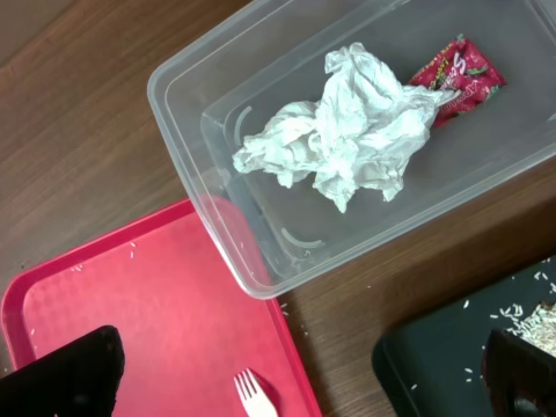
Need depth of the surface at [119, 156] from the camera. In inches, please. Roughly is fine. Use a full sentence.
In this image, the depth of the surface at [119, 156] is roughly 16 inches.
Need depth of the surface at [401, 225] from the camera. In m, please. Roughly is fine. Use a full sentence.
The distance from the camera to the surface at [401, 225] is 0.28 meters.
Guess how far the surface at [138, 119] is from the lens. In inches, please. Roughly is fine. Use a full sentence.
The camera is separated from the surface at [138, 119] by 16 inches.
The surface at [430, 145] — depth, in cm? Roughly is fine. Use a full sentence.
The surface at [430, 145] has a depth from the camera of 32 centimeters.
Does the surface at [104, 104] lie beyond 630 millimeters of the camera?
No.
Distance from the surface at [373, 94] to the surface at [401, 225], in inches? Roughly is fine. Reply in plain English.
Straight-line distance, the surface at [401, 225] to the surface at [373, 94]: 4 inches.
